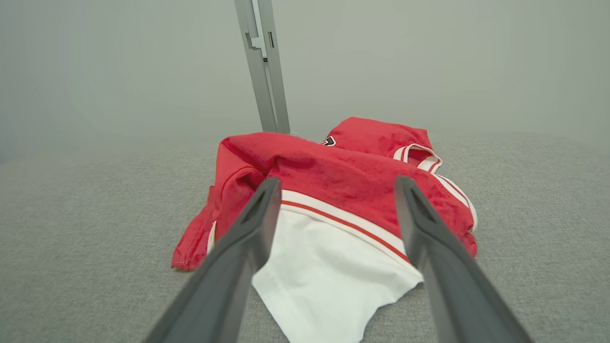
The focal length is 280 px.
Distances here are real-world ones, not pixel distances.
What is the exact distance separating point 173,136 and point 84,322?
0.665m

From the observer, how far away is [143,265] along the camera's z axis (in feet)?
0.864

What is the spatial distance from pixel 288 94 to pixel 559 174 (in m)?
0.575

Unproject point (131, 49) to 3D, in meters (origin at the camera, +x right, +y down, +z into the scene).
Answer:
(-0.425, -0.300, 0.706)

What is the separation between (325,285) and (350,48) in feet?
1.891

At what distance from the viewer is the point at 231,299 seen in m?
0.067

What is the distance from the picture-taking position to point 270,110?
75.4 cm

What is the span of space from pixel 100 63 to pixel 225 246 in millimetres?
874

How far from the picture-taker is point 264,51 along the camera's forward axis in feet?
2.223

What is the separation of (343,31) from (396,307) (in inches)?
23.42

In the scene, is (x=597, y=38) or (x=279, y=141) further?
(x=597, y=38)

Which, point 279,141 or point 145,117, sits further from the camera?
point 145,117

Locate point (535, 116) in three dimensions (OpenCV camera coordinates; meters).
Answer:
(0.594, -0.143, 0.676)

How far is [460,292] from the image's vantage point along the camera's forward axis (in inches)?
2.45

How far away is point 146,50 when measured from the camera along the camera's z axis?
703 millimetres

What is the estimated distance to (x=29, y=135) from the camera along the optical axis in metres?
0.879

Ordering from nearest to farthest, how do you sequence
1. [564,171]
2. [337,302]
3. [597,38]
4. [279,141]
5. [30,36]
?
[337,302], [279,141], [564,171], [597,38], [30,36]

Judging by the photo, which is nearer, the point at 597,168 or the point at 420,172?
the point at 420,172

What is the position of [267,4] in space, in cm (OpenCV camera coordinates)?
(-8.2, -37.0, 61.9)

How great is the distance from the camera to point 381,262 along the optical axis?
216mm

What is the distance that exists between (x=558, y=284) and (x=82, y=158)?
2.079ft

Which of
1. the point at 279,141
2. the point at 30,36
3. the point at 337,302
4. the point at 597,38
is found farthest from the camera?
the point at 30,36

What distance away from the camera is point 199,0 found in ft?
2.067
